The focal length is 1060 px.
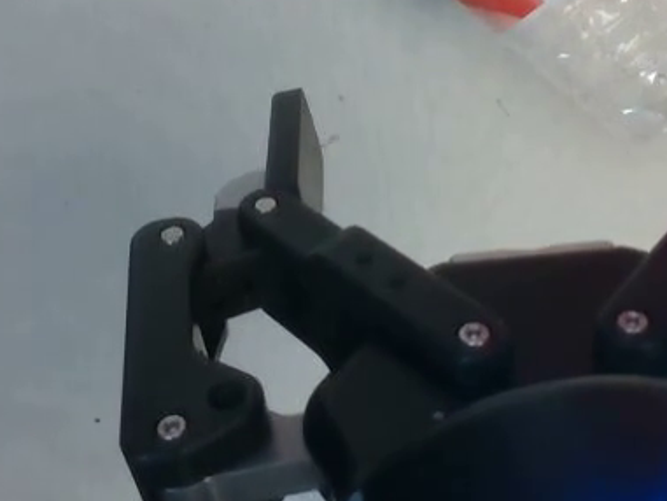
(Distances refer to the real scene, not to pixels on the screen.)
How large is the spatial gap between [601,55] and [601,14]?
0.018m

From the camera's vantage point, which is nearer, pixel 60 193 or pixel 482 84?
pixel 482 84

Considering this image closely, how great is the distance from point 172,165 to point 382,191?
0.092 m

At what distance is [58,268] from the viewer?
1.652 ft

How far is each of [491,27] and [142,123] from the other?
0.532ft

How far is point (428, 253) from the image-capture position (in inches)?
19.24

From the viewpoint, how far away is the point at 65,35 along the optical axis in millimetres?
426

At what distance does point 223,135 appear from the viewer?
1.487ft

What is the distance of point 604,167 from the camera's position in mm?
457

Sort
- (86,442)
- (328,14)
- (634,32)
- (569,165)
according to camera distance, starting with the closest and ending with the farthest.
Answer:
(634,32) → (328,14) → (569,165) → (86,442)

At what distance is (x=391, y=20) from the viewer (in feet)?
1.366

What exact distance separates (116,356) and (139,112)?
0.478 feet

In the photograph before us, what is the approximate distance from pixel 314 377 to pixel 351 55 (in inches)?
7.25

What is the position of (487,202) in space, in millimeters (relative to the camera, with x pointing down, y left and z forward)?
(-21, -68, 470)

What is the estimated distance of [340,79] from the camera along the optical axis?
43.4cm

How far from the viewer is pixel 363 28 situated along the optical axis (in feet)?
1.374

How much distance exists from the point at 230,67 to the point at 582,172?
157 millimetres

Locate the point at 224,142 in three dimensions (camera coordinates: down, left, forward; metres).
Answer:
(-0.046, 0.046, 0.455)

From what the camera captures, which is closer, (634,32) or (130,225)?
(634,32)

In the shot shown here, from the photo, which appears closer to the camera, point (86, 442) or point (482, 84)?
point (482, 84)

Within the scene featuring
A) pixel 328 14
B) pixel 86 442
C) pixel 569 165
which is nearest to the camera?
pixel 328 14

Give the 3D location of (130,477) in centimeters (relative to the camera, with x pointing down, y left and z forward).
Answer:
(12.6, 11.2, 59.8)

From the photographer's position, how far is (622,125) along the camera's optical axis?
1.411 feet
